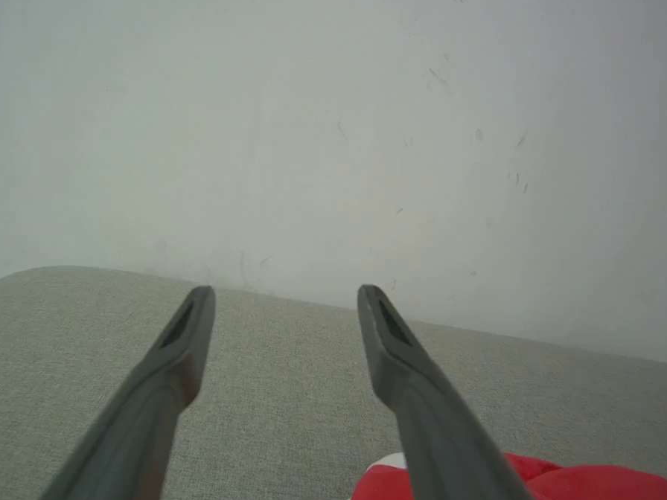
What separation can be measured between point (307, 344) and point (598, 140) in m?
0.525

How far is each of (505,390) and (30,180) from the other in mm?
739

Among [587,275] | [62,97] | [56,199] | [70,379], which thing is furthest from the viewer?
[587,275]

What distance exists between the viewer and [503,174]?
1.907 ft

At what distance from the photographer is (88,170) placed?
0.553m

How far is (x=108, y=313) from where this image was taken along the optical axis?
37.4 centimetres

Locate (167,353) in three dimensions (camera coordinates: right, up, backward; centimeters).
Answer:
(-3.6, -2.3, -7.7)

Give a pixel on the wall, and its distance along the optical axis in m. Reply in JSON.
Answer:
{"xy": [301, 133], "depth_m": 0.546}

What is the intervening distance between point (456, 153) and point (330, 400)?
1.357ft

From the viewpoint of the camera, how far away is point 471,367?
419 millimetres

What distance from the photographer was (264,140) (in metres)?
0.547

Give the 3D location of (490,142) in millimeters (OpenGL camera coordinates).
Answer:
(231, 159, -562)

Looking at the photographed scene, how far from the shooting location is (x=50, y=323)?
1.128 ft

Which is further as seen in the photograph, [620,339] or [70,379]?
[620,339]

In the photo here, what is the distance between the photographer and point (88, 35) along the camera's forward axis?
481 millimetres

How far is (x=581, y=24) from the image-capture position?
19.93 inches

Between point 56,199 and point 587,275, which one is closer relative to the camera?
point 56,199

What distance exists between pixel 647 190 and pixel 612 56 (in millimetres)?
215
